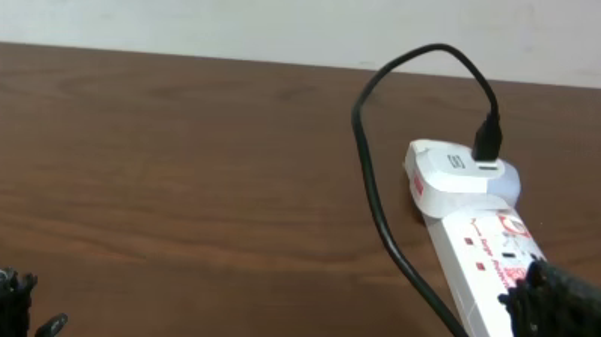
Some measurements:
The white socket located at 487,267 is how far from the camera? (in millimeters)

Around 315mm

Pixel 538,292 is how far from the camera? (in millimeters)

Around 88mm

Pixel 318,258 is how far from the camera? (in millimeters)

Around 335mm

Pixel 21,81 is how far from the camera? (in millimeters)

Around 494mm

Pixel 216,313 is how far from the camera? (in millimeters)

Around 288mm

Pixel 312,116 is how far from the camera? (in millimeters)

Around 492mm

How far is the white socket located at 487,267 located from pixel 21,81? (in millimeters)

Around 474mm

depth of pixel 291,92 relative to pixel 421,152, how much more
(in millimeters)

Around 170mm

